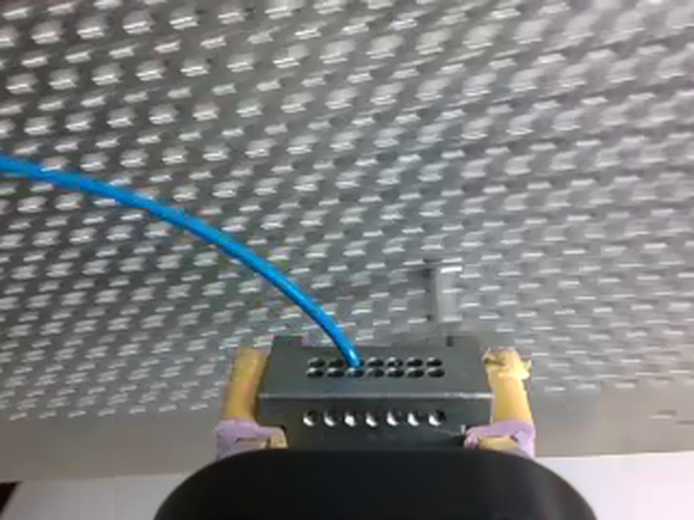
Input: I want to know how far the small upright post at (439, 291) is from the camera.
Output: 34.0 cm.
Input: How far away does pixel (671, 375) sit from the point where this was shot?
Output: 37.6 cm.
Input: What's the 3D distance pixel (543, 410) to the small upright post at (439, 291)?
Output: 12.1 cm.
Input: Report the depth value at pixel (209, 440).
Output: 43.2 cm.
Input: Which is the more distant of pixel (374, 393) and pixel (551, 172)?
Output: Pixel (551, 172).
